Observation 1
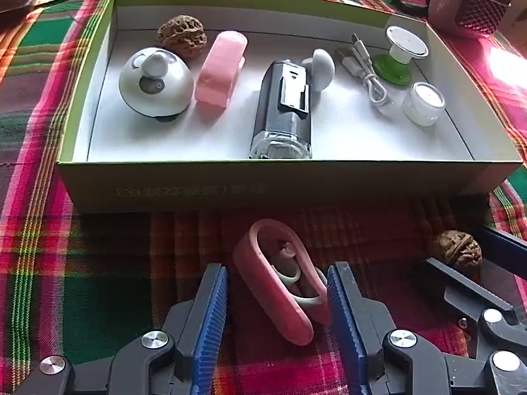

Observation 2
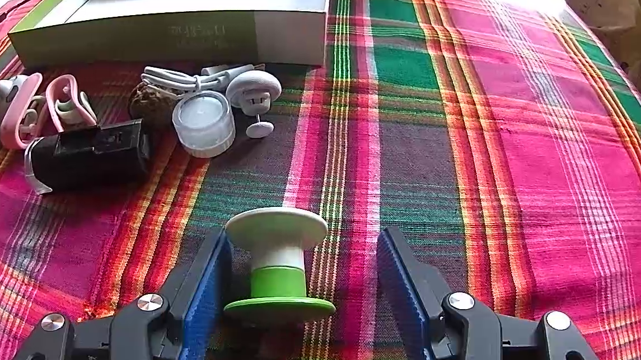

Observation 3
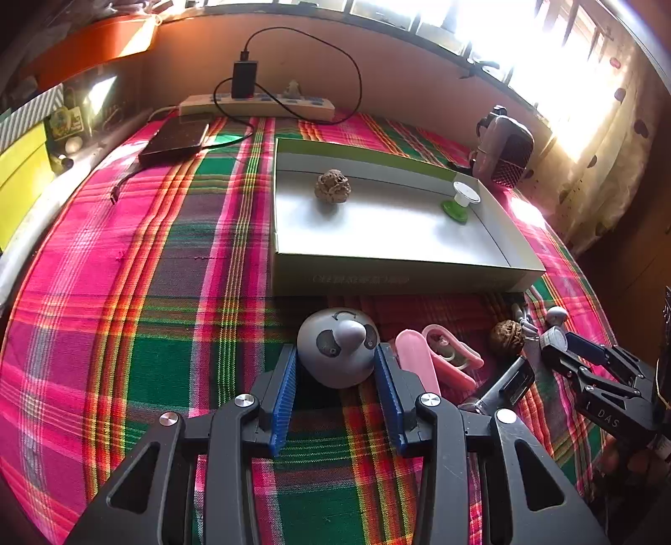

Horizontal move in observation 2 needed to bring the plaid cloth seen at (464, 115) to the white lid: left.
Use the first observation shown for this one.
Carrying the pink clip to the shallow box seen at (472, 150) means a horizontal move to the right in the frame.
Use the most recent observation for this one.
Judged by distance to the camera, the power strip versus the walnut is farther.
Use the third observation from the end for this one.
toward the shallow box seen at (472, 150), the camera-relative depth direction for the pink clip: farther
